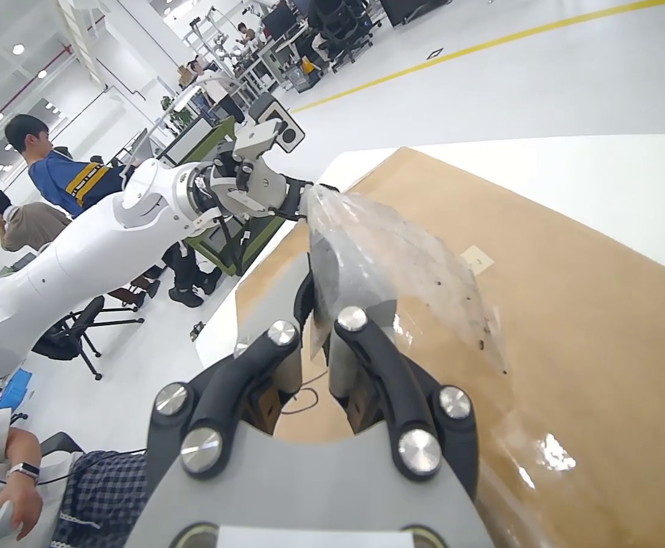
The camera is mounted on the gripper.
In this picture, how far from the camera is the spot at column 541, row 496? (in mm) 105 millimetres.
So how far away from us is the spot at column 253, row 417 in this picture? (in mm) 74 millimetres.
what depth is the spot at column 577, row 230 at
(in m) 0.146 metres.
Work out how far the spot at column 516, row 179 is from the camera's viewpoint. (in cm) 38.0 centimetres.
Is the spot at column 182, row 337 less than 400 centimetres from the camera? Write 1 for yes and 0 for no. 1
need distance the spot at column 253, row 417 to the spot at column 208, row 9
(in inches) 275.9 inches.
